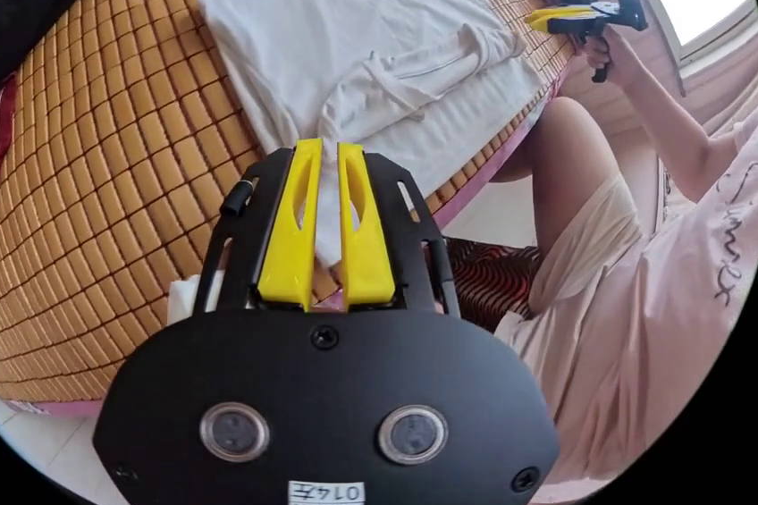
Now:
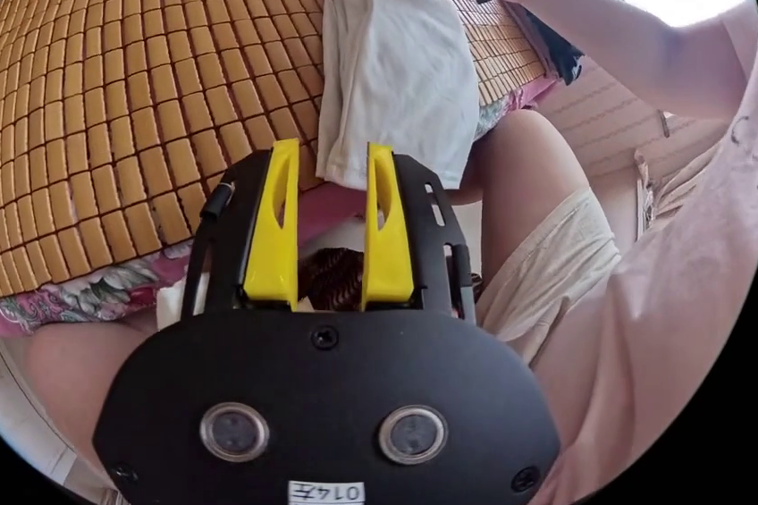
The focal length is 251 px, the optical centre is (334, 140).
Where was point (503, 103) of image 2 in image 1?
[547, 94]
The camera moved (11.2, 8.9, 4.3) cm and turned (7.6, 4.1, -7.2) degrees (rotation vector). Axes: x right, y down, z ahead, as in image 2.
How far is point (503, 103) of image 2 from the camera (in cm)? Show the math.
Same point in image 1: (547, 94)
Lens distortion: too large to triangulate
Depth by eye ≈ 44.2 cm
